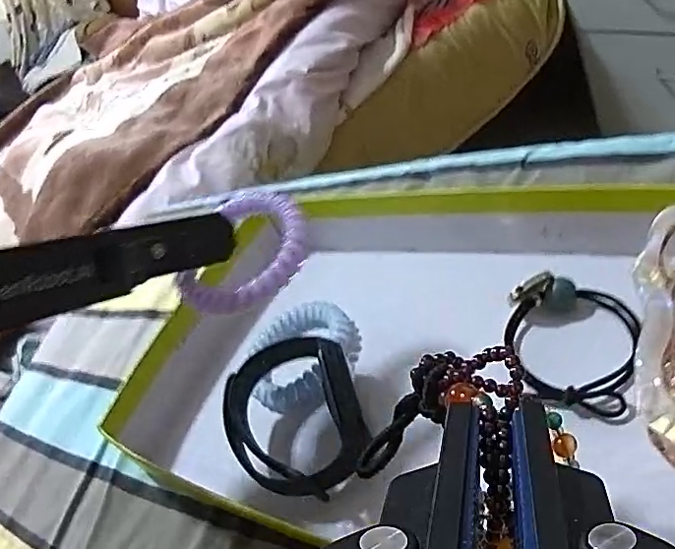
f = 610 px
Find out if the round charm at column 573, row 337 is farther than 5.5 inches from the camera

yes

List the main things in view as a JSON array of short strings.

["coiled hair ties", "black wristband", "beaded bracelet", "black cord bracelet", "shallow tray", "gripper", "black tool", "striped cloth", "blanket"]

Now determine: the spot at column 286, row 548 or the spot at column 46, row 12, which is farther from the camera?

the spot at column 46, row 12

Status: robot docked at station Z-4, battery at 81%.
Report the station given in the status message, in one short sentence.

The robot is docked at station Z-4.

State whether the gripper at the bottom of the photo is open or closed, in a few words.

Partly open

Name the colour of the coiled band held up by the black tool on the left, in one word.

Purple

